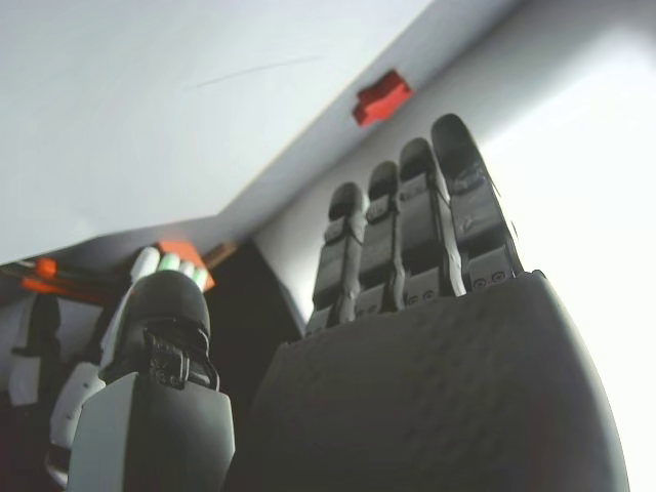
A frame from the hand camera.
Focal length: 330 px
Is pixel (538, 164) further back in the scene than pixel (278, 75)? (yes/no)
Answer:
yes
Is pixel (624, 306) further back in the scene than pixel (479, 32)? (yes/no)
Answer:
yes
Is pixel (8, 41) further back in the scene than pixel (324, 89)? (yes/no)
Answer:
no
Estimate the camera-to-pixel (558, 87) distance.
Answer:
33.1 cm
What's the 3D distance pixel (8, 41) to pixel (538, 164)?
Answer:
41.0 cm
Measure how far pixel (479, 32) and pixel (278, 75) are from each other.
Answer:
24.0 cm
